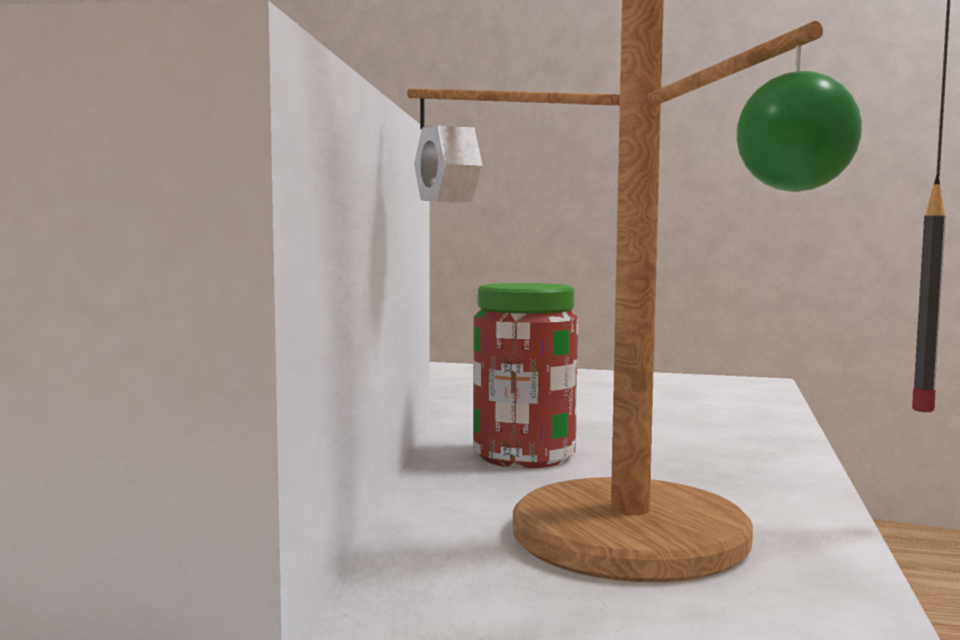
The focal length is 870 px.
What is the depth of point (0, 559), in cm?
29.7
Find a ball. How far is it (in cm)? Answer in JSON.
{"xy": [799, 131], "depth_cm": 29.5}
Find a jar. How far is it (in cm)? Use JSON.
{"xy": [525, 374], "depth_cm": 52.9}
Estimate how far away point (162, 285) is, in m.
0.28
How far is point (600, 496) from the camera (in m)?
0.44
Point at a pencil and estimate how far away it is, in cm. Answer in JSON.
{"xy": [929, 302], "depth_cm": 42.4}
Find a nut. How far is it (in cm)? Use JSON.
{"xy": [451, 164], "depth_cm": 43.4}
